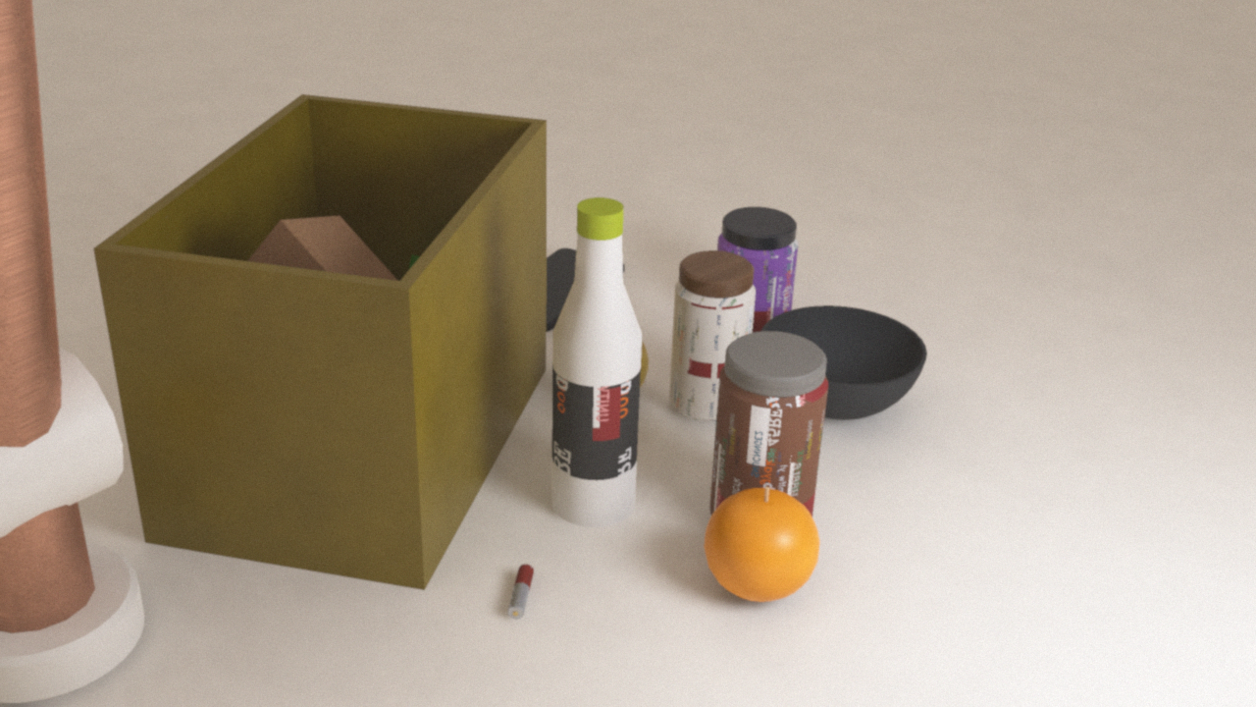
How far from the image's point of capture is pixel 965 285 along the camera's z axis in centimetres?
131.8

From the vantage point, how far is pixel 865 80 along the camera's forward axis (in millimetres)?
1868

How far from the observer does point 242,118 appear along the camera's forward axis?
1.660m

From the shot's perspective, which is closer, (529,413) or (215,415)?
(215,415)

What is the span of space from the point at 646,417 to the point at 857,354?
196 millimetres

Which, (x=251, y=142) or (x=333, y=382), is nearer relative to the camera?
(x=333, y=382)

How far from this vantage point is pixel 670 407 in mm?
1105

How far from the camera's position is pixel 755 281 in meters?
1.172

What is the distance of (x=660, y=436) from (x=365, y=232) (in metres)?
0.295

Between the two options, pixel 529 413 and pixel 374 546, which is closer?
pixel 374 546

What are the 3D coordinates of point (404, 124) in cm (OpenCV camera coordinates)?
(-17.4, -17.8, 106.1)

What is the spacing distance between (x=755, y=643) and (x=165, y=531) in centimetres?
40.1

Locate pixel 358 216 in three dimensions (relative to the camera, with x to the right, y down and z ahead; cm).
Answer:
(-21.9, -11.1, 111.0)

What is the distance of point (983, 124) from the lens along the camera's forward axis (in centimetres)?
172.6

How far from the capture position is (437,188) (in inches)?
42.59

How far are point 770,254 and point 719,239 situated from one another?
2.06 inches

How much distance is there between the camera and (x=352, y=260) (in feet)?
2.938
